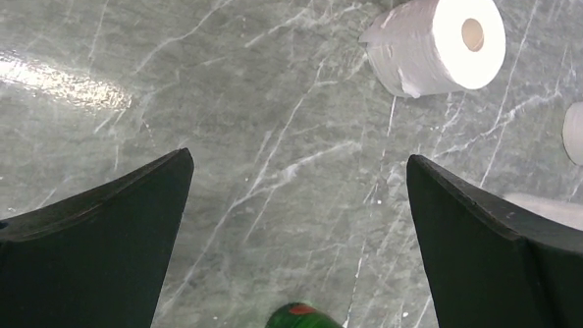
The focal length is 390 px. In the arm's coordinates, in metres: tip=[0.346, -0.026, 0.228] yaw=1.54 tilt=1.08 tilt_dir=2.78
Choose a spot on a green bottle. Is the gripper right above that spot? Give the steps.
Green bottle: at (295, 326)
Where the gripper would land: (177, 157)
Gap right in the picture ≈ 0.099 m
Gap up in the picture ≈ -0.148 m
Picture right, in the arm's axes = (cos(yaw), sin(yaw)) = (cos(1.54), sin(1.54)) = (0.031, 1.000)
Picture up, in the arm's axes = (-sin(yaw), cos(yaw)) = (-1.000, 0.031)
Move = gap right × picture right + gap up × picture up = 0.099 × (0.031, 1.000) + (-0.148) × (-1.000, 0.031) = (0.151, 0.094) m
Goal = tip + move = (0.346, -0.026) + (0.151, 0.094) = (0.497, 0.068) m
Distance to move = √(0.151² + 0.094²) = 0.178 m
Lined up (within 0.02 m)? 0.178 ≥ 0.02, so no
